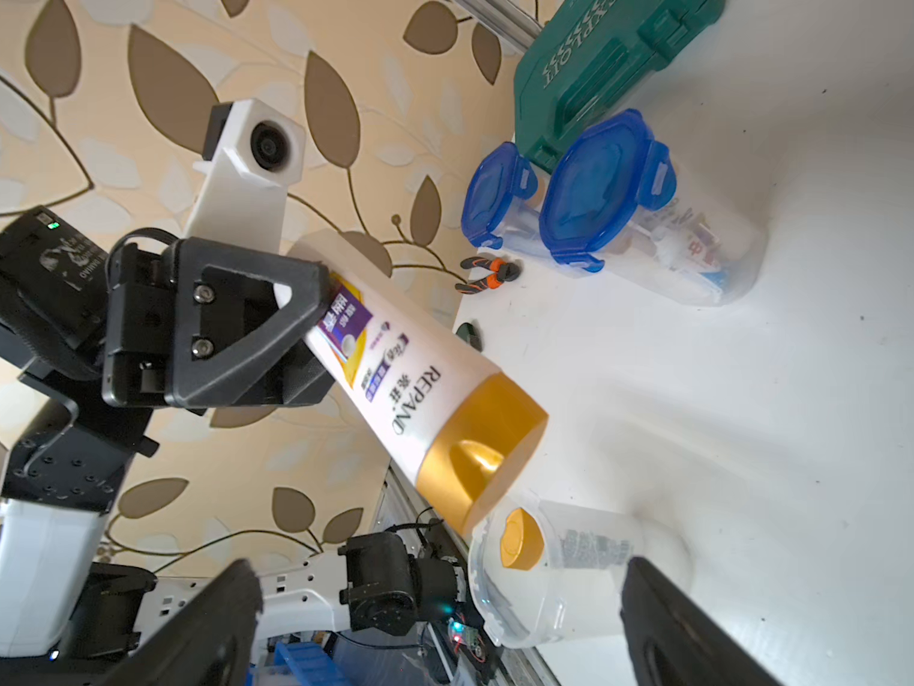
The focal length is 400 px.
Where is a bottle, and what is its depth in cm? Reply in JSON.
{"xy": [457, 424], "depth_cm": 11.8}
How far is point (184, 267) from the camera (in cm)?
17.3
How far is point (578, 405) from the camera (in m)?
0.401
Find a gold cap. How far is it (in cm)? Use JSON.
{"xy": [481, 452], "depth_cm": 11.6}
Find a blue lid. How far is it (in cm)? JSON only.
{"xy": [613, 176], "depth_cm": 23.4}
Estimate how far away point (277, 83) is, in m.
0.575
